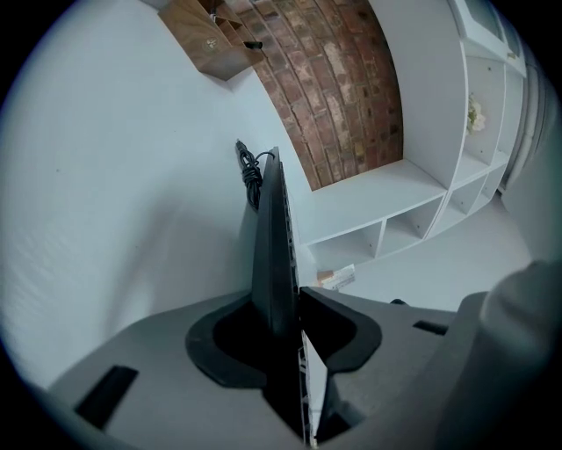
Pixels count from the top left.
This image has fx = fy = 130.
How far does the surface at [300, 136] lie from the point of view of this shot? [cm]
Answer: Around 43.8 centimeters
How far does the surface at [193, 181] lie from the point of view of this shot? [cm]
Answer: Around 10.4 centimeters
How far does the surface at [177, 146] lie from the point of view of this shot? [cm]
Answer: Around 9.2 centimeters
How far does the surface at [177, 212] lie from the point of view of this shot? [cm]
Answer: Around 8.4 centimeters
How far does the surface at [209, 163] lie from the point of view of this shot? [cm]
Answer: Around 12.9 centimeters
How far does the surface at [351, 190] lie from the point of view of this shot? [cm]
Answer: Around 43.3 centimeters
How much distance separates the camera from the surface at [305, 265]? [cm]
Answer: Around 37.5 centimeters
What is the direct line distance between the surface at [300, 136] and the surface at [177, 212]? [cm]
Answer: Around 49.7 centimeters
